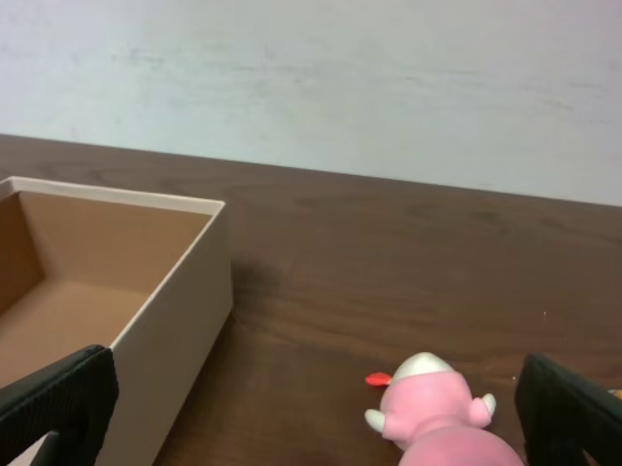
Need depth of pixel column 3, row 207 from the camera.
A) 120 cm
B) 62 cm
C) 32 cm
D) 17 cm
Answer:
C
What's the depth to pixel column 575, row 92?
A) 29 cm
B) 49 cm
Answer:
B
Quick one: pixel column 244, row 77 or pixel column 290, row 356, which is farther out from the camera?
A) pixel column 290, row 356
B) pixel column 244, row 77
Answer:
B
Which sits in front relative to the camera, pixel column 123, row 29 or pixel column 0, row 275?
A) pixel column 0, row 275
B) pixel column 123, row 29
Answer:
A
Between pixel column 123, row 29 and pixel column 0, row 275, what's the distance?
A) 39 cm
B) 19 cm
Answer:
A
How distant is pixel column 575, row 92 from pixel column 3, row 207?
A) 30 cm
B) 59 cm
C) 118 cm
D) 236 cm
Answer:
B
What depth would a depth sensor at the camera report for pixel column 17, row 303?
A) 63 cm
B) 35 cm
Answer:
B
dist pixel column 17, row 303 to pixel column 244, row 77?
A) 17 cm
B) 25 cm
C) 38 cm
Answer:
C
